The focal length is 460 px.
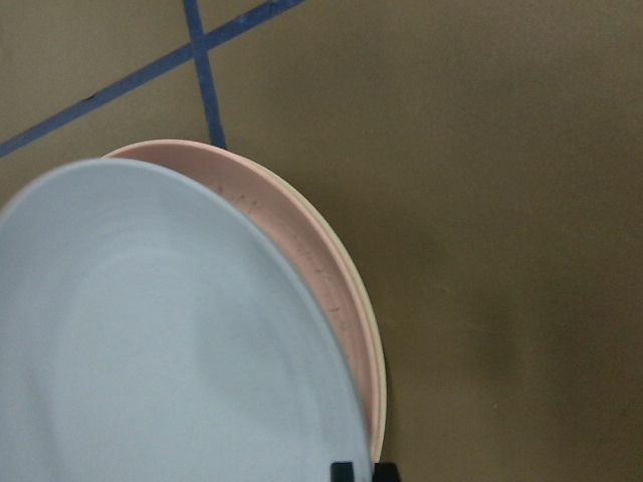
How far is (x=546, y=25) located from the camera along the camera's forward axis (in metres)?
0.20

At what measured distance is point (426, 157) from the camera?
217 mm

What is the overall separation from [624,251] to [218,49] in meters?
0.23

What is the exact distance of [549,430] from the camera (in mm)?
196

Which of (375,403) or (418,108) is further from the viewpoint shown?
(418,108)

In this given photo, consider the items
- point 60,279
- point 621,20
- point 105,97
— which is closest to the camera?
point 621,20

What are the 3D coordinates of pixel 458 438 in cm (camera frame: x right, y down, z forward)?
(6.1, 9.0, 21.0)

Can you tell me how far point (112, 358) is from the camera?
0.21 metres

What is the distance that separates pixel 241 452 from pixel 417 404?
8.3 centimetres

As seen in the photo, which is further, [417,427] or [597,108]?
[417,427]

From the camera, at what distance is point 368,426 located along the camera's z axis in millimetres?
195

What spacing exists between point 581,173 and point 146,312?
19.3cm

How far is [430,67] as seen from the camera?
8.44 inches

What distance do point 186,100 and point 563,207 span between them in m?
0.21

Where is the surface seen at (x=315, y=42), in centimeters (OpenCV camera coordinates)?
(-0.3, -10.1, 23.8)

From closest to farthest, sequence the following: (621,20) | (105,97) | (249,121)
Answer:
(621,20) < (249,121) < (105,97)

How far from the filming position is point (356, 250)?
0.23m

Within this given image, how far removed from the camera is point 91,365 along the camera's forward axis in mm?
216

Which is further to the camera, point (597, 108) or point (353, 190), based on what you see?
point (353, 190)

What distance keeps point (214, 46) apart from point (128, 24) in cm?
7.2

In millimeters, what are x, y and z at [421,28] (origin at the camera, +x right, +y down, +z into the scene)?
(46, -98, 216)

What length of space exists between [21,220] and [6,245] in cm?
1.6

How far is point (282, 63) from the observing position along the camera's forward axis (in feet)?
0.81
